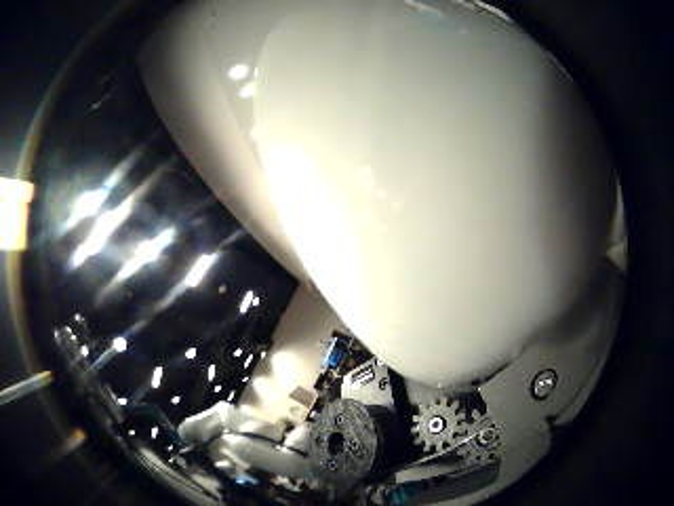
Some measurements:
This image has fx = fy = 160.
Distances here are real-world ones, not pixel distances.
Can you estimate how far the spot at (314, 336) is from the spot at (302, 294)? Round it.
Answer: approx 185 cm
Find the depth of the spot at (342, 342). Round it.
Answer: I'd say 467 cm.
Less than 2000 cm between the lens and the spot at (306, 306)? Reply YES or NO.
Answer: YES.
